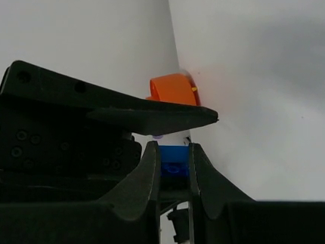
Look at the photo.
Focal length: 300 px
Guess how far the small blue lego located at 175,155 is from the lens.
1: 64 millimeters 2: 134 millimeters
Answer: 2
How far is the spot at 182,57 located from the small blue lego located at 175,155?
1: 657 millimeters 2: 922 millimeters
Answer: 1
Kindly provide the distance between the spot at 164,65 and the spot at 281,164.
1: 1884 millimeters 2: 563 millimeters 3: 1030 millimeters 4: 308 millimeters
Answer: 2
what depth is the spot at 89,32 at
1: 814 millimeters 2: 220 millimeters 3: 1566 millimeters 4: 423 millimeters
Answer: 1
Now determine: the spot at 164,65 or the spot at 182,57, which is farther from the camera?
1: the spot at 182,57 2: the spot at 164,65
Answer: 2
